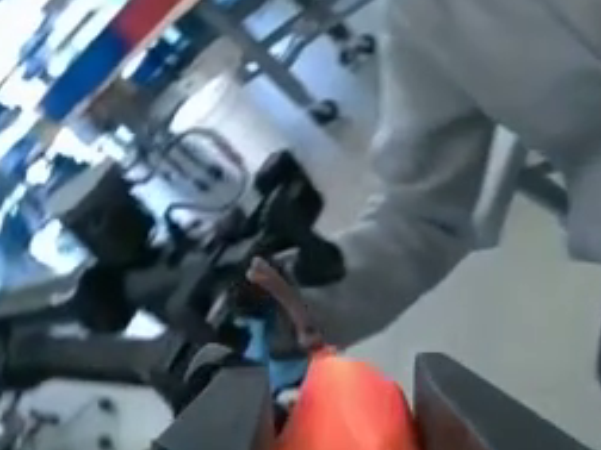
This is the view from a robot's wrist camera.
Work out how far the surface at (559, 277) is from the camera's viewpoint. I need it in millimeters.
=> 2130 mm
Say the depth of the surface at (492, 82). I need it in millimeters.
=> 643 mm
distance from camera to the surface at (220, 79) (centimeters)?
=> 380.6 cm
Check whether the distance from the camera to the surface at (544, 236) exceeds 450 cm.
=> no
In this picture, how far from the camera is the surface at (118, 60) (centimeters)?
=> 369.7 cm
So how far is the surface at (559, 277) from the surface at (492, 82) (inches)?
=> 63.2 in
